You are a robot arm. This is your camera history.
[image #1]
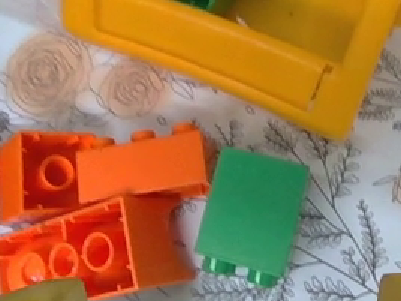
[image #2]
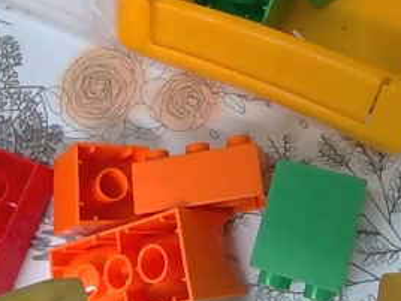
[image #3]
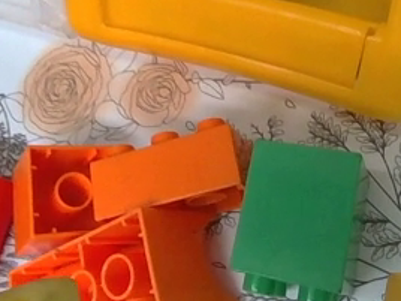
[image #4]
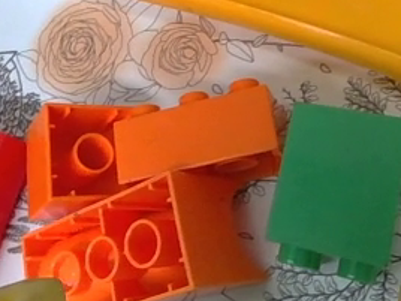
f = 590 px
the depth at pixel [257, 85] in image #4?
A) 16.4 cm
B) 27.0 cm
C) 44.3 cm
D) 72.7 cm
A)
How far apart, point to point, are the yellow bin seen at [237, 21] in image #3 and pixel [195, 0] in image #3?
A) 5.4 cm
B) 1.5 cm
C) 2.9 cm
B)
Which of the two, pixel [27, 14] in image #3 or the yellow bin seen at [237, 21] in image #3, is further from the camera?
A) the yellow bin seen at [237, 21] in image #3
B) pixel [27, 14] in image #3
B)
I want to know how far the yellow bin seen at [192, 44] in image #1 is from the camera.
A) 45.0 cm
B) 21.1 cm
B)
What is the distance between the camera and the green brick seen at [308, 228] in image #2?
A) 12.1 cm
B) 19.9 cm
B)
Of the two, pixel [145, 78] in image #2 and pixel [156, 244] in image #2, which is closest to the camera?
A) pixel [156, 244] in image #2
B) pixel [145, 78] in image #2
A)
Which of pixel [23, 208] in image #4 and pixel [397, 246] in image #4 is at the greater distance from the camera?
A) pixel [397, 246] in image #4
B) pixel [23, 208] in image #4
B)
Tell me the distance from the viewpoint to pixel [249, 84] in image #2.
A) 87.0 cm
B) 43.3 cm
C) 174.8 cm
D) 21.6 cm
D)
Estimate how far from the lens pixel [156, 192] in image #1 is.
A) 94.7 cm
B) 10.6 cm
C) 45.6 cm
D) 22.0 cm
D)
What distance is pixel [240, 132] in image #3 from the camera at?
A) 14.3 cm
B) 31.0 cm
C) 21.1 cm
C)
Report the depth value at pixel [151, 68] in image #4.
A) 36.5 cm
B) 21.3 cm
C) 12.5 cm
B)
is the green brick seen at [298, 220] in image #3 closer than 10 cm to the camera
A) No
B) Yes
A)
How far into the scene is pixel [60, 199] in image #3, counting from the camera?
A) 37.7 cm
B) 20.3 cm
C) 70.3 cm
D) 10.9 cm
B)
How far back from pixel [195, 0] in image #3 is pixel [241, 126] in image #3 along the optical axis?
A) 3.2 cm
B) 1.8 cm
A)
